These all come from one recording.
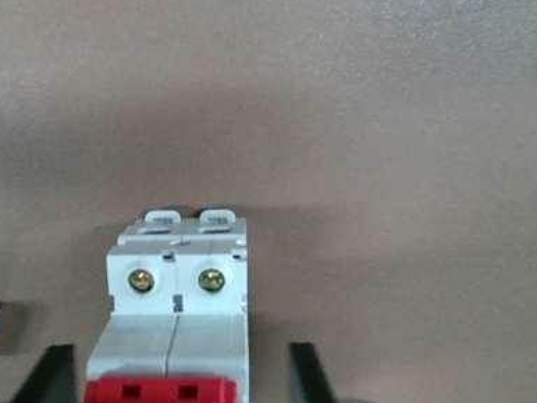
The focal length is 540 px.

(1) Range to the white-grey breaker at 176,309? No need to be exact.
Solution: 14 cm
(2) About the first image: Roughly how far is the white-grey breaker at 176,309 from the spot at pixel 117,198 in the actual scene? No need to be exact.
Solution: 5 cm
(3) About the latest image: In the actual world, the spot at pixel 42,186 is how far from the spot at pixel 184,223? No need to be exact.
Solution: 5 cm
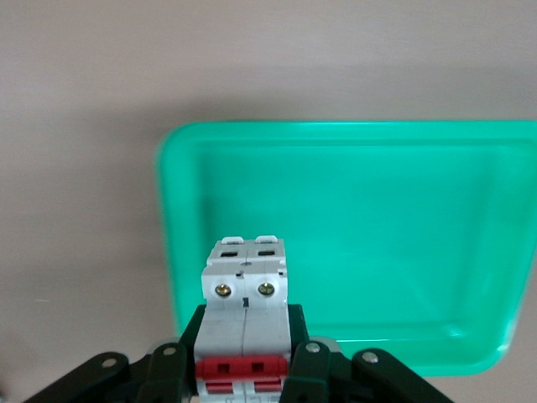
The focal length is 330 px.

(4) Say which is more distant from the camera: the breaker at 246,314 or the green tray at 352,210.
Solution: The green tray
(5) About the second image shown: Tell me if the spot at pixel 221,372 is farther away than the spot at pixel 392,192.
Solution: No
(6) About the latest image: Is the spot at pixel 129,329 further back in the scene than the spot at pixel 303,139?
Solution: Yes
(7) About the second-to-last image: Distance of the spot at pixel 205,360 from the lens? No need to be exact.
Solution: 12 cm
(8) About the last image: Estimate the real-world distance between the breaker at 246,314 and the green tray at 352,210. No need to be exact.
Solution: 20 cm
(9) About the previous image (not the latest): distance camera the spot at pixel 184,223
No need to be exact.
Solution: 17 cm
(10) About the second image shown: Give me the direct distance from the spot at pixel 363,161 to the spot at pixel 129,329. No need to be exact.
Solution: 30 cm
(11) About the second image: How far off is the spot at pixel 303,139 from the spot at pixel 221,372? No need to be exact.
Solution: 20 cm
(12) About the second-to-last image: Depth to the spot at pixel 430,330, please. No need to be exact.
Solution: 19 cm
